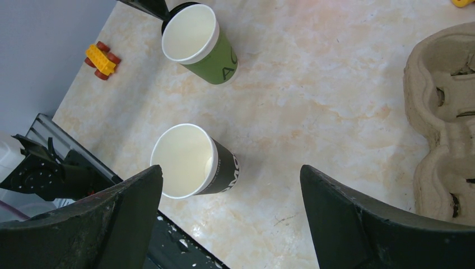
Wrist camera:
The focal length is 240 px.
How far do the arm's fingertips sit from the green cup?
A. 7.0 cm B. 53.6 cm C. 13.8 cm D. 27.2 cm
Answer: D
